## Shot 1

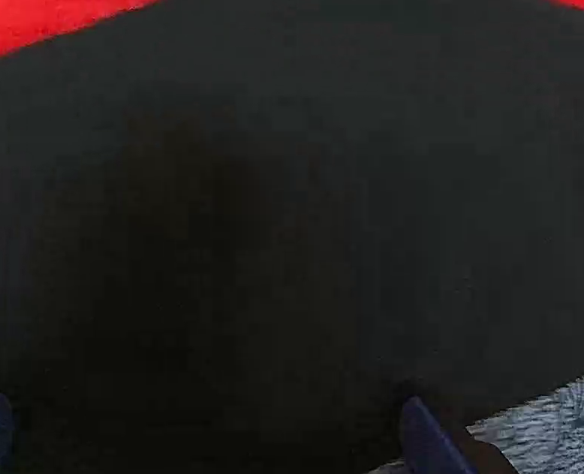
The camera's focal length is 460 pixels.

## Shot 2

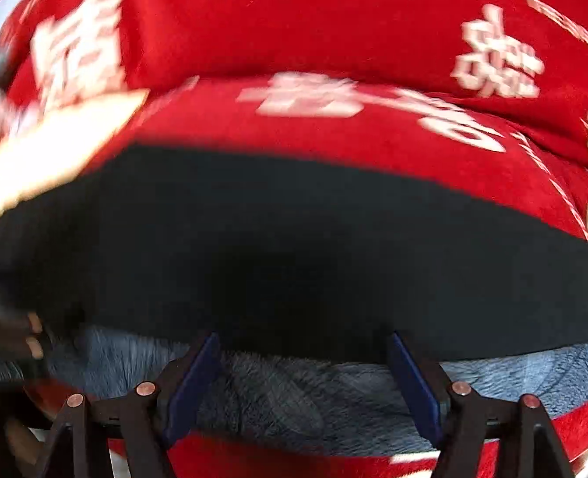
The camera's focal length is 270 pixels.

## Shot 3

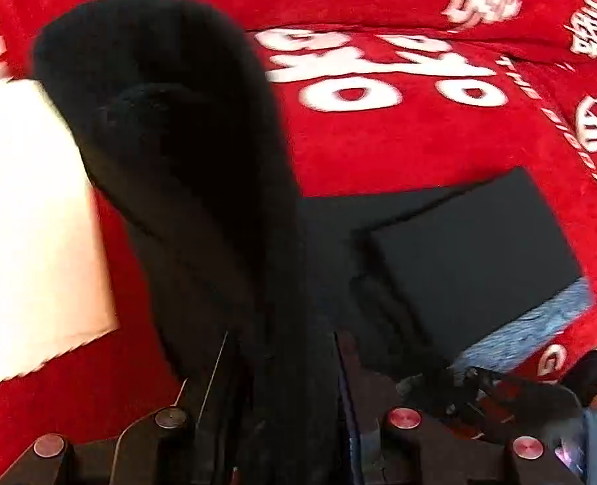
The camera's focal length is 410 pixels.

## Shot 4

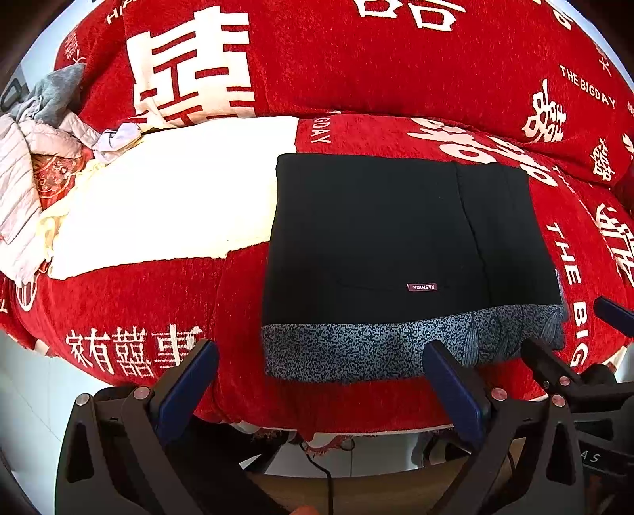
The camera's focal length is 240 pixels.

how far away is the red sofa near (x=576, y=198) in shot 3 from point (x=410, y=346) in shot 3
~36.2 cm

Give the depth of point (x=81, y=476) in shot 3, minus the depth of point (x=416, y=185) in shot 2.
-12.7 cm

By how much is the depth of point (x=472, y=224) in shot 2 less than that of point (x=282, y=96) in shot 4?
23.7 cm

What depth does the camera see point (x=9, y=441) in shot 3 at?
~23.2 cm

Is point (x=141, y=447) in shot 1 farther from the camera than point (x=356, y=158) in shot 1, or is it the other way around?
Point (x=356, y=158) in shot 1

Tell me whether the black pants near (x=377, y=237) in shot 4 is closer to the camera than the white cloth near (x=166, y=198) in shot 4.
Yes

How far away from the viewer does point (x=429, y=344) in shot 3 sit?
~26.6 cm

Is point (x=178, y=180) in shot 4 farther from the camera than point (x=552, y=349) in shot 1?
Yes

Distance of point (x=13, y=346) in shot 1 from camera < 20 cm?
Yes

